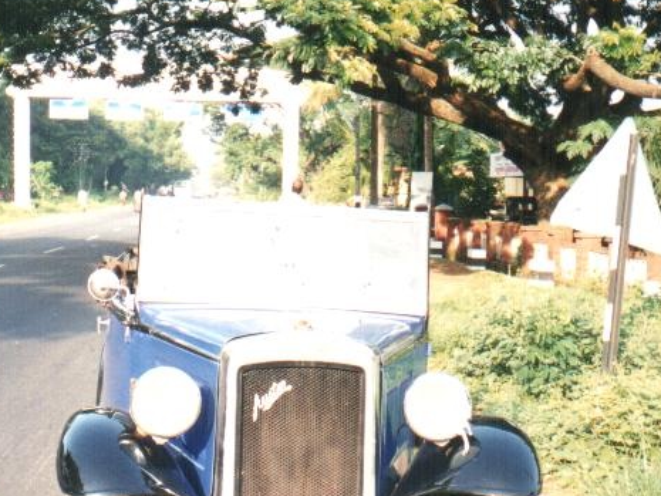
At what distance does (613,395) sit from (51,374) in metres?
5.05

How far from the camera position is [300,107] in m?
31.8

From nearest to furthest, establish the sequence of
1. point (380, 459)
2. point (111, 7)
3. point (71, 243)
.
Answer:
point (380, 459) → point (111, 7) → point (71, 243)

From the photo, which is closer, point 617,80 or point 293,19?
point 293,19

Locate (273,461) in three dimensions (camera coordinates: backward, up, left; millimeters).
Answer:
(-3159, -733, 195)

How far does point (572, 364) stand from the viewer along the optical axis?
6847mm

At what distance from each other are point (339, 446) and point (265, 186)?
52755 mm

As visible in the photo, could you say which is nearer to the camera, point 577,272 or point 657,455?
point 657,455

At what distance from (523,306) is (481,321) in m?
0.53

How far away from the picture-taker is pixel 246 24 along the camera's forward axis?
52.7 feet

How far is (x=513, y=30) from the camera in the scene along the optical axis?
16.2 metres

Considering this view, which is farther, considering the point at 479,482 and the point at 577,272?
the point at 577,272

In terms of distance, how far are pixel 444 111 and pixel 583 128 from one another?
8.74 feet

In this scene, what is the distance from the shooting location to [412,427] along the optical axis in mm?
3405

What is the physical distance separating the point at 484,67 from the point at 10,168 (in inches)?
1773

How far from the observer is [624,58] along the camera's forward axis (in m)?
13.1

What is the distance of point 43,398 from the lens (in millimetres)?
7397

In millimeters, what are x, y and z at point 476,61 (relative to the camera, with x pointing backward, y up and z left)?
(-13120, 2640, -2080)

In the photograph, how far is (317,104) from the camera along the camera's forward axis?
92.6ft

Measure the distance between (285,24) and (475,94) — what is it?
4847 mm

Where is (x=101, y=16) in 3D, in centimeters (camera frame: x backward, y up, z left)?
(-1578, 390, 385)

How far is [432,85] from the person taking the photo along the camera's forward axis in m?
15.5

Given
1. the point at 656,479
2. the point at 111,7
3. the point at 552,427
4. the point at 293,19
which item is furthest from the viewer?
the point at 111,7
